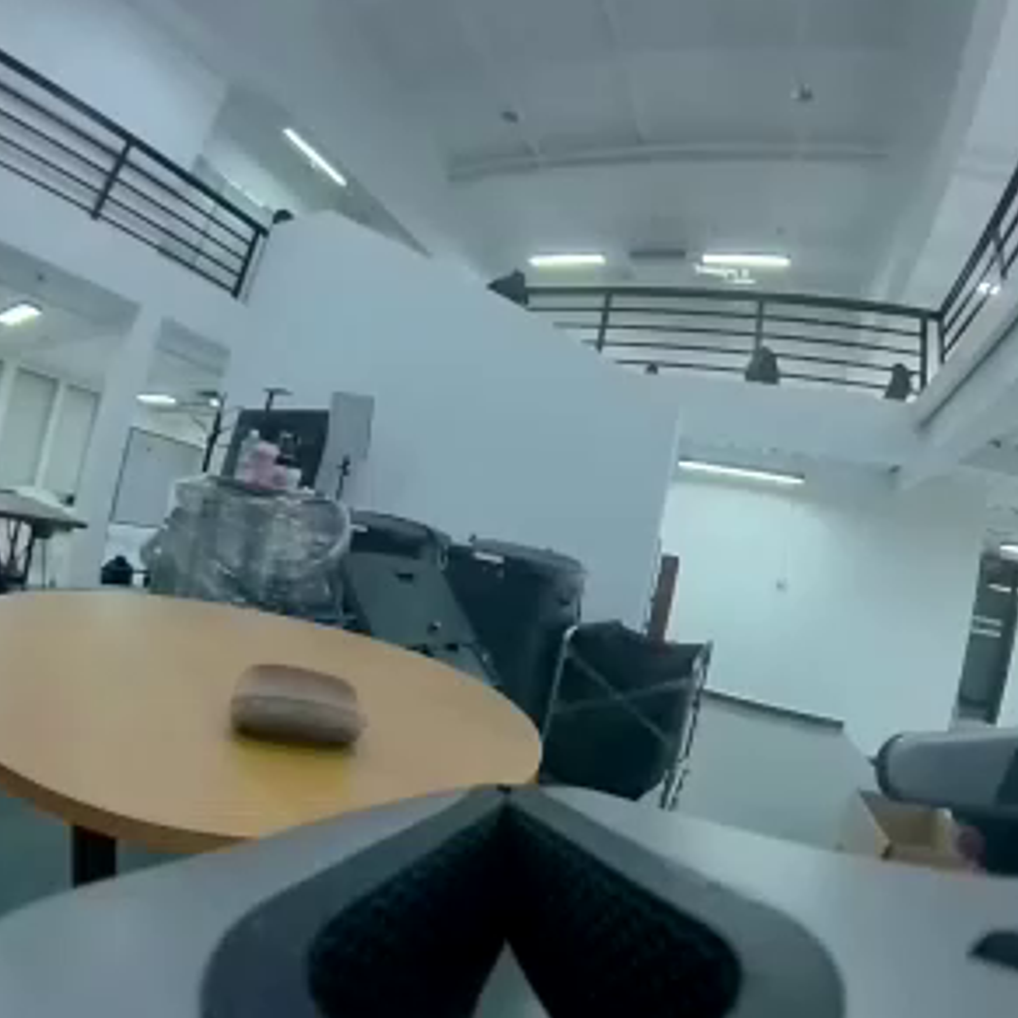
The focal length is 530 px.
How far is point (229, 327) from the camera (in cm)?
441.9
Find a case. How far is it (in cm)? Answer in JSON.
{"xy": [299, 711], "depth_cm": 57.9}
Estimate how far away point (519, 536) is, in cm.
293.9
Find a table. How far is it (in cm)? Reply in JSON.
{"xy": [47, 676], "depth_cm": 52.8}
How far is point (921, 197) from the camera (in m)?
3.89
